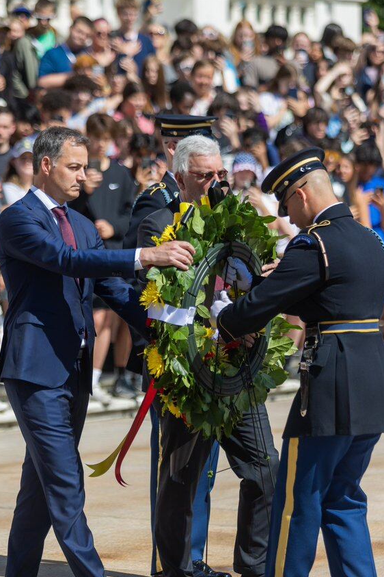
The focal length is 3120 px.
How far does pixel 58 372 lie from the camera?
13.2 meters

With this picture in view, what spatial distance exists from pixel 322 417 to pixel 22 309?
5.16 ft

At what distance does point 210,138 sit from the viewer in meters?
14.3

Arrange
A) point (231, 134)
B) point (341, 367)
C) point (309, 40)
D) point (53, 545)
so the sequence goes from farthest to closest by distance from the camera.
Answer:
point (309, 40)
point (231, 134)
point (53, 545)
point (341, 367)

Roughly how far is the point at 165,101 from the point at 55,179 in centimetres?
2038

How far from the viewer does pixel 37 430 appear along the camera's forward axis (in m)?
13.1

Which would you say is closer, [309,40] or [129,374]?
[129,374]

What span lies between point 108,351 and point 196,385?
40.8ft

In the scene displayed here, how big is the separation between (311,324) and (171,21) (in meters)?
34.6

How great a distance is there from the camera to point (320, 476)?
12.6 meters

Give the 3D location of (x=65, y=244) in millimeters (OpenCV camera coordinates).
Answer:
(-534, -184, 13130)

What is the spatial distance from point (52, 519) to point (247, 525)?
1.84 m

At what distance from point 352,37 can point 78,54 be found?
2111 cm

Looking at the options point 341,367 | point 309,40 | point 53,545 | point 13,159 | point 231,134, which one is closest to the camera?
point 341,367

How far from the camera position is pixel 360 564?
12.5m

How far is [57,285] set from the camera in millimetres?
13412

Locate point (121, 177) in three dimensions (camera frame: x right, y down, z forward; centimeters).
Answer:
(-57, -89, 2513)

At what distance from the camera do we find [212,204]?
1382 centimetres

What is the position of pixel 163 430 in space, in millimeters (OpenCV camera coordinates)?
(-126, 631, 13909)

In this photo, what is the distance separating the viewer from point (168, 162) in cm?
1547

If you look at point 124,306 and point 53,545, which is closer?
point 124,306

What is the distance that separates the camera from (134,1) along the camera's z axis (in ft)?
118

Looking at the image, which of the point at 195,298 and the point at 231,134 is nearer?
the point at 195,298
